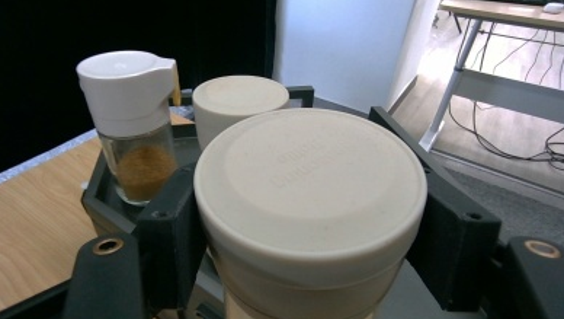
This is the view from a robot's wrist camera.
Prompt: Let me know the depth of the point at (86, 6). Report lengths in m. Round it. Leave out the unit.
Response: 1.1

Prompt: The point at (480, 77) or the point at (201, 309): which one is nearer the camera?
Response: point at (201, 309)

Prompt: What is the depth value of the point at (333, 58)? Report lengths in m. Round it. Leave out the unit.
Response: 1.7

